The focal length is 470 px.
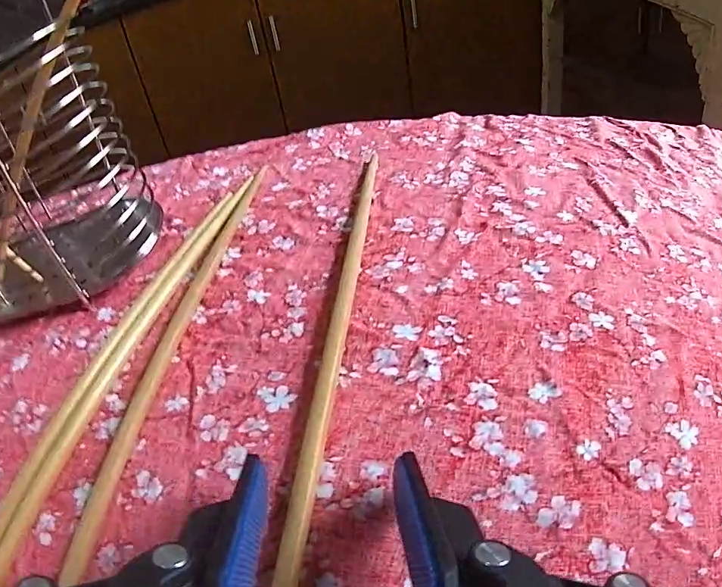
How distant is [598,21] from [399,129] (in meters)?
1.260

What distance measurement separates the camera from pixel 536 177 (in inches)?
9.71

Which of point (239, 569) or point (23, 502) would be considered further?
point (23, 502)

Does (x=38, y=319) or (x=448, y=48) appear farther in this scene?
(x=448, y=48)

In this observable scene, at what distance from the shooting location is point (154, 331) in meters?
0.188

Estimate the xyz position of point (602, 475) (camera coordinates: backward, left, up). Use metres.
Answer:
(-0.120, -0.075, -0.052)

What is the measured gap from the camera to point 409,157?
27.1cm

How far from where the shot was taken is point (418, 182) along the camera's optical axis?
0.248 metres

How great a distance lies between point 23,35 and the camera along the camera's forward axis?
4.230 ft

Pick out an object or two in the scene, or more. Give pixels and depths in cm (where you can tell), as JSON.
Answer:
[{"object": "single chopstick", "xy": [326, 391], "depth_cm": 15.0}, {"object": "worn wooden side table", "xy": [712, 13]}, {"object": "others", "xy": [107, 407], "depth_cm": 15.9}]

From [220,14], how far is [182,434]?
1.256 m

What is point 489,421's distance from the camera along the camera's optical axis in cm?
13.9

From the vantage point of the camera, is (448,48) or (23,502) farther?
(448,48)

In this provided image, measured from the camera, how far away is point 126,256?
8.28 inches

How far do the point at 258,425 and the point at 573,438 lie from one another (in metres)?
0.103

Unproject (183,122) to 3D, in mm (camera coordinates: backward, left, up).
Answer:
(-1264, 519, 529)

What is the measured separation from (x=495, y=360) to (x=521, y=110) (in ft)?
4.641

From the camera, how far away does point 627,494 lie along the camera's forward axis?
0.114 m
